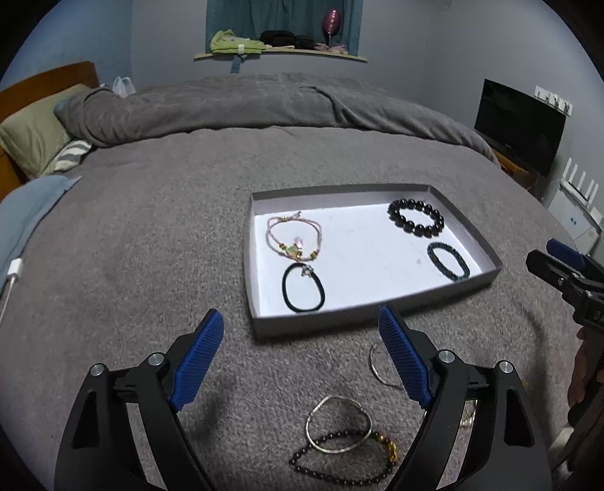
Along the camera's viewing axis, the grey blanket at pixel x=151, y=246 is 0.26 metres out.
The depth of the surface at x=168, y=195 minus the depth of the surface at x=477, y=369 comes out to 0.29 metres.
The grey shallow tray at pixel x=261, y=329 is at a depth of 0.17 metres.
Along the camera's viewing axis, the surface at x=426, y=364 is 0.07 metres out.
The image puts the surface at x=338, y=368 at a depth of 0.17 metres.
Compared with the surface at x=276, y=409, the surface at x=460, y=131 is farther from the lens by 0.54 metres.
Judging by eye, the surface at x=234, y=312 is 0.21 metres from the camera.
